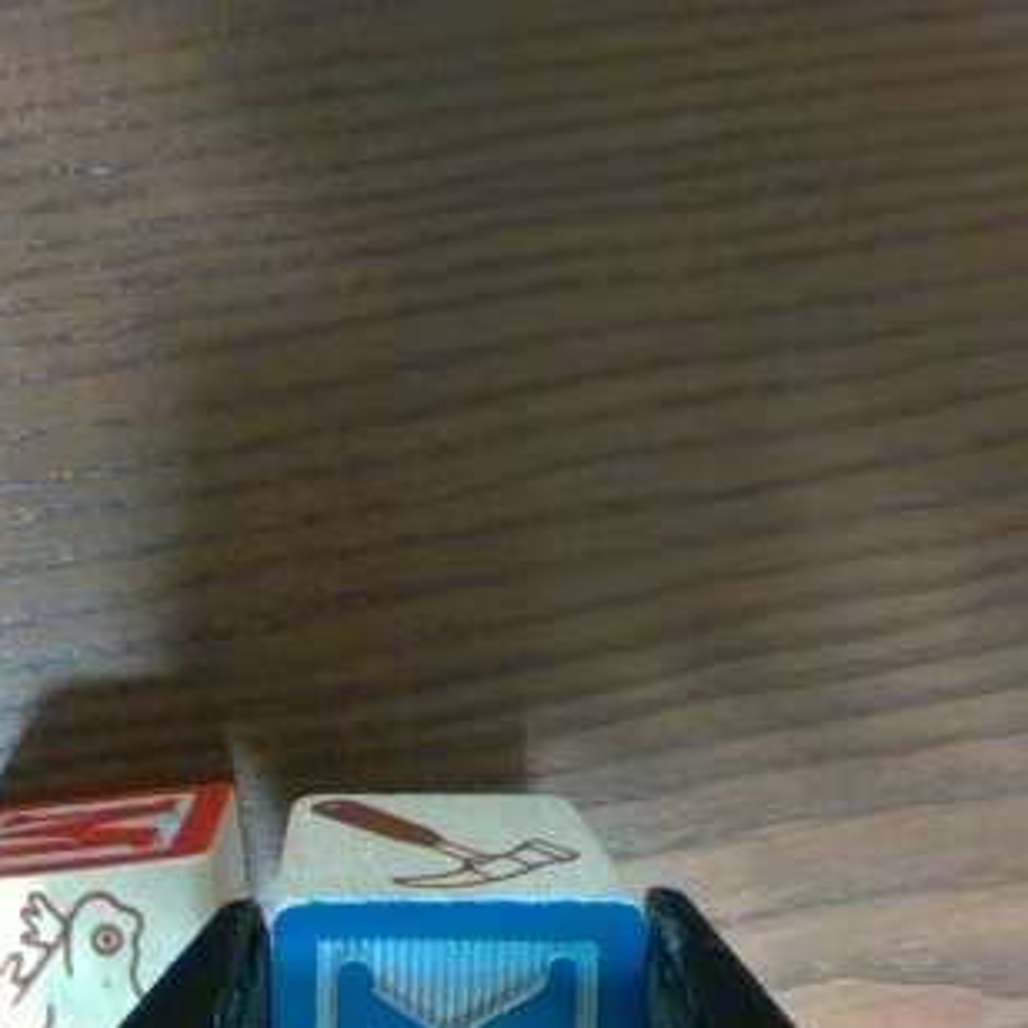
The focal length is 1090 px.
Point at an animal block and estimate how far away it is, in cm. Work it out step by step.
Position in the image: (458, 936)
Endpoints: (272, 997), (645, 997)
Apparent size = 645 - 272 = 373 px
Physical size ≈ 2.8 cm
Depth = focal length * physical size / apparent size = 1090 * 2.8 / 373 = 8.2 cm
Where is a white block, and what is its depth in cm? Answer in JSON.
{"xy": [65, 896], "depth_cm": 10.0}
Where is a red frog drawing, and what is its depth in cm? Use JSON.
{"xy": [71, 972], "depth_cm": 10.0}
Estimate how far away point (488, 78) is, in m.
0.129
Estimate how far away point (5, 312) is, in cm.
12.5
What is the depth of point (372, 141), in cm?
12.8
